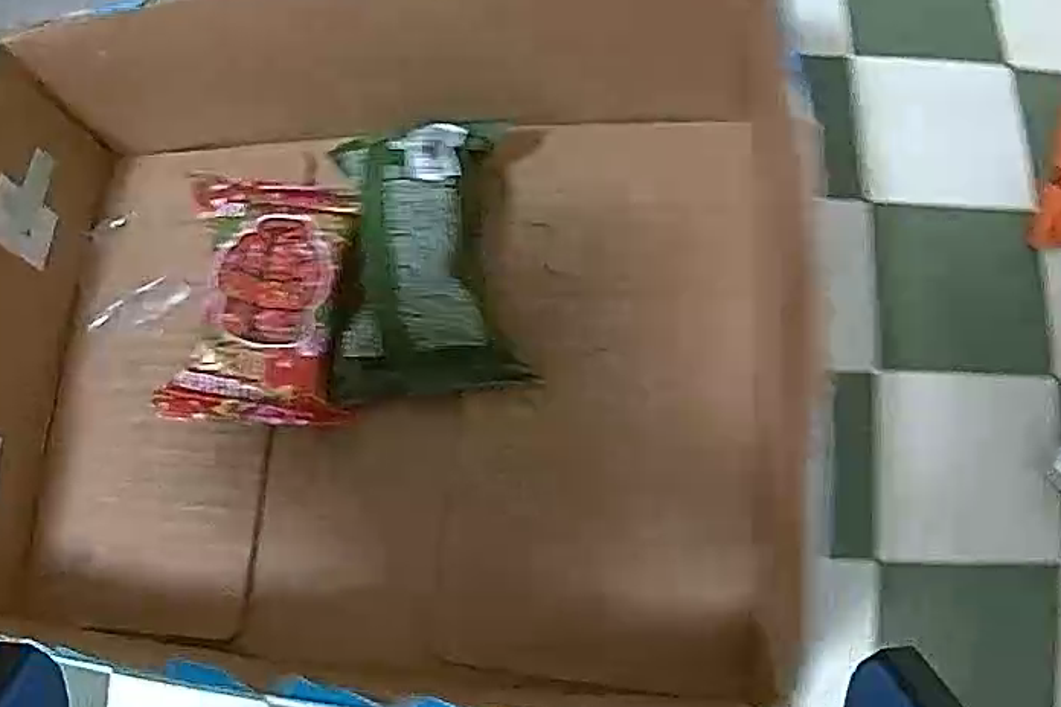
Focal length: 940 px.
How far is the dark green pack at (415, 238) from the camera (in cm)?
37.3
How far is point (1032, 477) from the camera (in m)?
0.320
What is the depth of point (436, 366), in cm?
36.6
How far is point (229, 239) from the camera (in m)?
0.385
